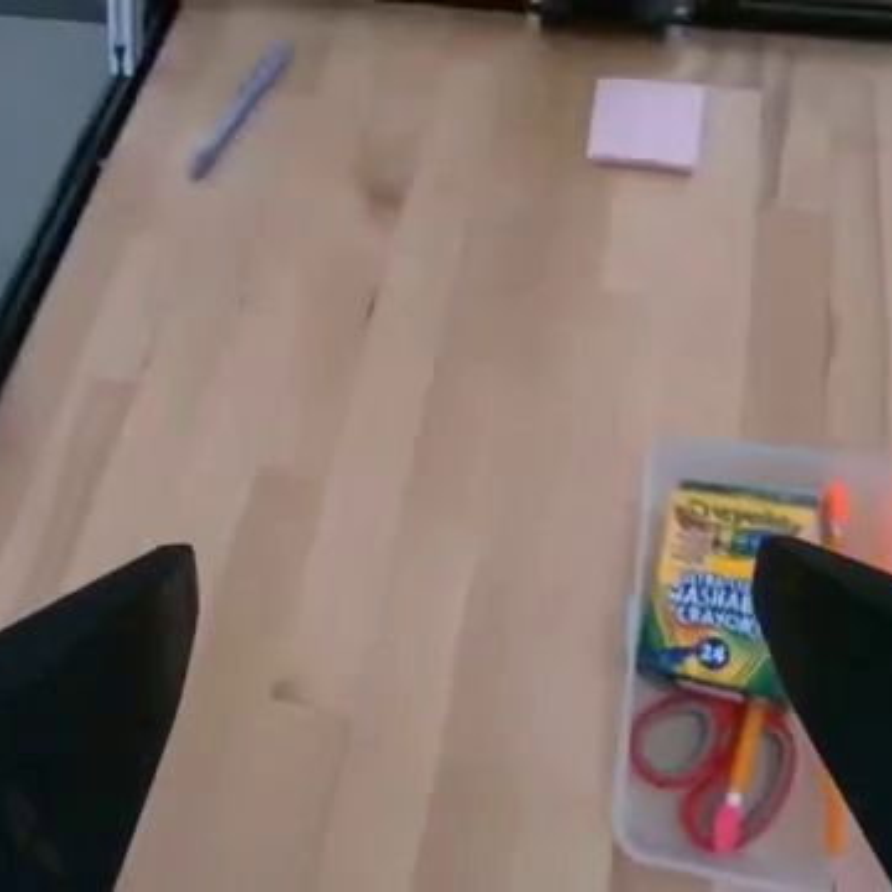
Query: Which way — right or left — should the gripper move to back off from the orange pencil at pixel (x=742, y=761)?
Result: left
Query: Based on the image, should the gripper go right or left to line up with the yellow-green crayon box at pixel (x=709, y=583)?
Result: right
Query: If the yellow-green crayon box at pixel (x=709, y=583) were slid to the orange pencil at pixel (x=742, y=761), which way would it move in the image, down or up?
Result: down
